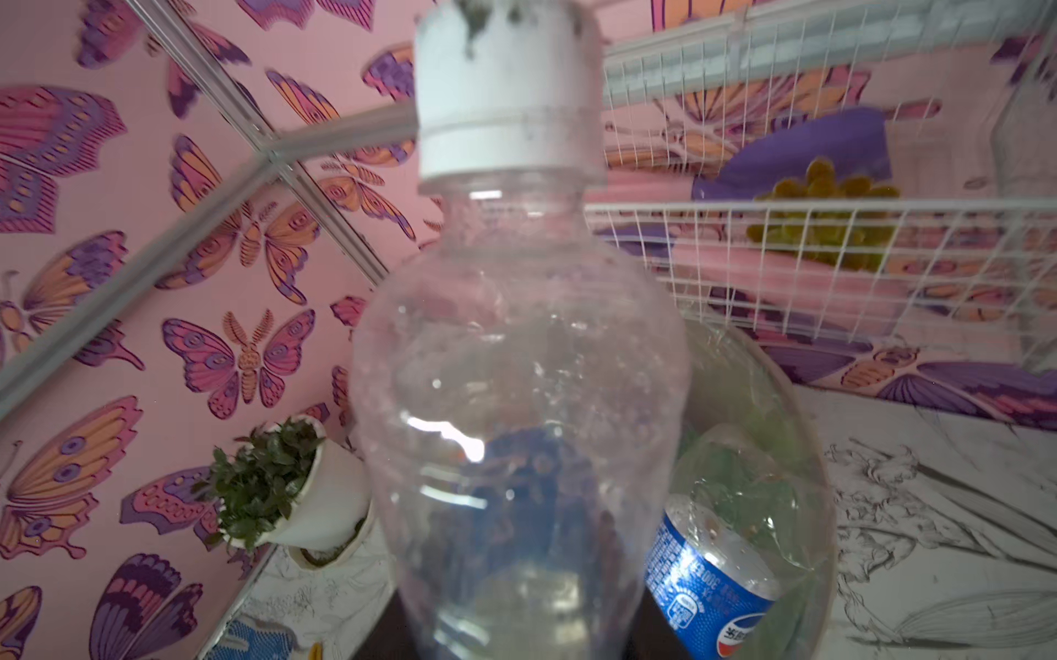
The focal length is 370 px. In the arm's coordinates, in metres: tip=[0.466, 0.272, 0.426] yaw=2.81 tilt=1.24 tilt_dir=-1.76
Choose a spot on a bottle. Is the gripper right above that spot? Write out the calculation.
Bottle: at (541, 537)
Spot straight below the gripper: (671, 656)
Error right in the picture: about 0.016 m (as if seen from straight overhead; perspective puts the point's pixel left of the landing spot)
Error up in the picture: about -0.009 m (as if seen from straight overhead; perspective puts the point's pixel above the landing spot)
Picture right, in the arm's axes = (cos(yaw), sin(yaw)) = (cos(2.81), sin(2.81)) = (-0.946, 0.326)
Picture up, in the arm's axes = (-sin(yaw), cos(yaw)) = (-0.326, -0.946)
Move = error right * picture right + error up * picture up = 0.016 * (-0.946, 0.326) + (-0.009) * (-0.326, -0.946) = (-0.012, 0.014) m
Target = tip + move = (0.466, 0.272) + (-0.012, 0.014) = (0.454, 0.286) m
Length of the move = sqrt((-0.012)^2 + 0.014^2) = 0.018 m
Lined up (within 0.02 m)? 0.018 < 0.02, so yes
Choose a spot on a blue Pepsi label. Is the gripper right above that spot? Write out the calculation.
Blue Pepsi label: at (713, 612)
Spot straight below the gripper: (671, 656)
Error right in the picture: about 0.043 m
Error up in the picture: about -0.003 m
Picture right, in the arm's axes = (cos(yaw), sin(yaw)) = (cos(2.81), sin(2.81)) = (-0.946, 0.326)
Picture up, in the arm's axes = (-sin(yaw), cos(yaw)) = (-0.326, -0.946)
Move = error right * picture right + error up * picture up = 0.043 * (-0.946, 0.326) + (-0.003) * (-0.326, -0.946) = (-0.040, 0.017) m
Target = tip + move = (0.466, 0.272) + (-0.040, 0.017) = (0.426, 0.289) m
Length of the move = sqrt((-0.040)^2 + 0.017^2) = 0.043 m
Lined up (within 0.02 m)? 0.043 >= 0.02, so no
